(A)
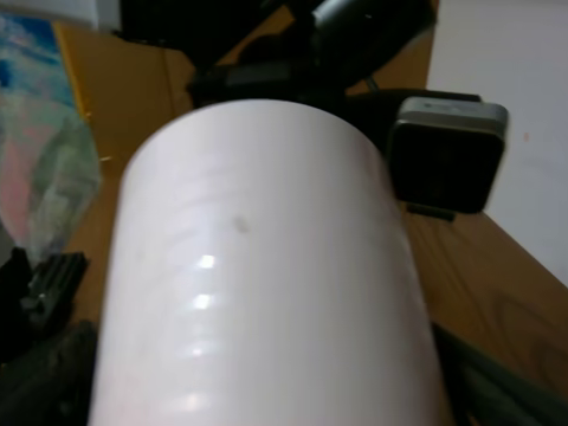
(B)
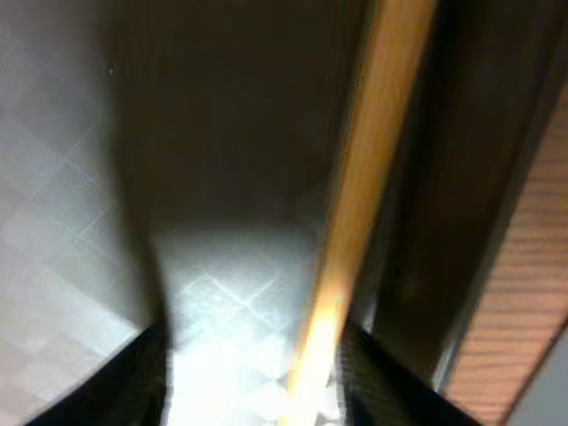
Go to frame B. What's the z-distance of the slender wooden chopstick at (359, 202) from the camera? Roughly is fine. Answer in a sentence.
In camera coordinates, the slender wooden chopstick at (359, 202) has a depth of 8cm.
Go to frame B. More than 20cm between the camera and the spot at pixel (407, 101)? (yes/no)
no
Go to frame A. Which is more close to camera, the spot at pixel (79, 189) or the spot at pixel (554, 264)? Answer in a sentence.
The nearer to the camera, of the spot at pixel (79, 189) and the spot at pixel (554, 264), is the spot at pixel (554, 264).
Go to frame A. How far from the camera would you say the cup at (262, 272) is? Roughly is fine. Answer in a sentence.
Measured from the camera, the cup at (262, 272) is 7cm away.
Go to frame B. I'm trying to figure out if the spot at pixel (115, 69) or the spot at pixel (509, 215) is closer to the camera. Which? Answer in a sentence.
Looking at the spot at pixel (115, 69) and the spot at pixel (509, 215), what sits nearer the lens is the spot at pixel (115, 69).
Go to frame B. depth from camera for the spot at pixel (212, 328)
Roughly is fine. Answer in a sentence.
The distance from the camera to the spot at pixel (212, 328) is 10cm.
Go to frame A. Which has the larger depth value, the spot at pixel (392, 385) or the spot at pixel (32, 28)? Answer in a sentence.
Of the spot at pixel (392, 385) and the spot at pixel (32, 28), the one with the larger depth is the spot at pixel (32, 28).
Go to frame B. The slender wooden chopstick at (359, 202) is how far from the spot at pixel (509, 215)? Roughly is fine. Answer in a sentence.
The segment joining the spot at pixel (509, 215) and the slender wooden chopstick at (359, 202) has a length of 4cm.
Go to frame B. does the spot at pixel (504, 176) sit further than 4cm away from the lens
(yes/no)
yes
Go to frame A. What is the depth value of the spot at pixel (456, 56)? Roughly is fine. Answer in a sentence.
The depth of the spot at pixel (456, 56) is 80cm.
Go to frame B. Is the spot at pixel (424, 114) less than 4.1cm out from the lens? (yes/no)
no
